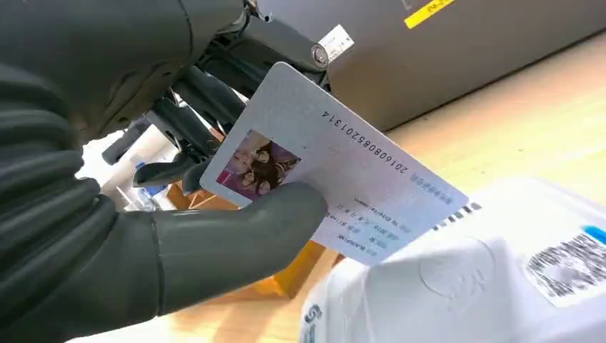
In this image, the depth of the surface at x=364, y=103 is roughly 41.5 cm.
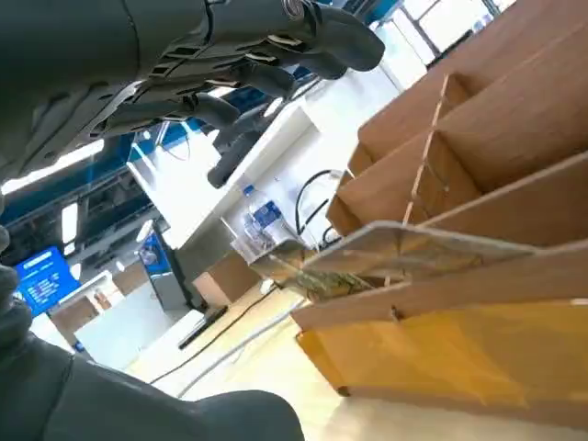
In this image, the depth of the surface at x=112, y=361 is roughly 144.4 cm.
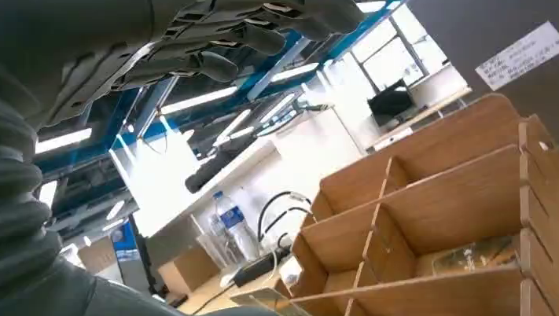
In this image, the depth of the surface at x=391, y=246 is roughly 23.9 cm.
